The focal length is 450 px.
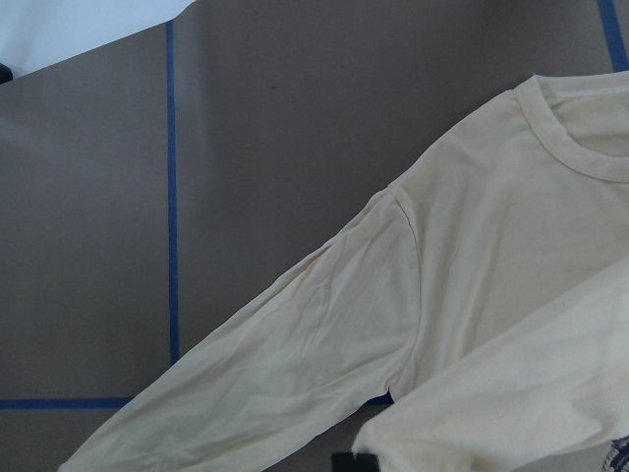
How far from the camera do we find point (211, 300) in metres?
0.423

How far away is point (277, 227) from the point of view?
1.343 ft

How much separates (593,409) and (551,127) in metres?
0.194

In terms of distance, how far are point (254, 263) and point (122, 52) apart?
30.5cm

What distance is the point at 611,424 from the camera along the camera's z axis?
27.9 centimetres

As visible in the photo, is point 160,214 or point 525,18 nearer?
point 525,18

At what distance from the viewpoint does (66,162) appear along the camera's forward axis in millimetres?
523

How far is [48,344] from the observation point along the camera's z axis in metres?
0.489

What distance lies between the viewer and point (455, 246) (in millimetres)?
347

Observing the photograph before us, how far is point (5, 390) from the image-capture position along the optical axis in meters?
0.503

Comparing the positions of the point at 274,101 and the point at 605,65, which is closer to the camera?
the point at 605,65

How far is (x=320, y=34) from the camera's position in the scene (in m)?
0.425

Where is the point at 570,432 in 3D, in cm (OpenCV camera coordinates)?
(15.6, 12.1, 27.8)

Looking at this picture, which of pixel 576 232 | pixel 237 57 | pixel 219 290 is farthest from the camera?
pixel 237 57

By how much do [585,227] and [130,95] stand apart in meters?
0.460

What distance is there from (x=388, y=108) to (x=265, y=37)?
0.501 feet

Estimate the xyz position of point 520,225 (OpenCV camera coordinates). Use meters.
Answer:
(0.149, -0.006, 0.332)

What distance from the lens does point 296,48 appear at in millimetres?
432

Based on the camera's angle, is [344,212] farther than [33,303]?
No

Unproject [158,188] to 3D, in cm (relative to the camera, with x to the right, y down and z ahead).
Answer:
(-16.1, -4.7, 46.6)

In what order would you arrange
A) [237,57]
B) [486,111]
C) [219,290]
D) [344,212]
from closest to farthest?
[486,111] < [344,212] < [219,290] < [237,57]

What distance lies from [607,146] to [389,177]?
0.157 m

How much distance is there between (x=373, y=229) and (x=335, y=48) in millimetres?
174
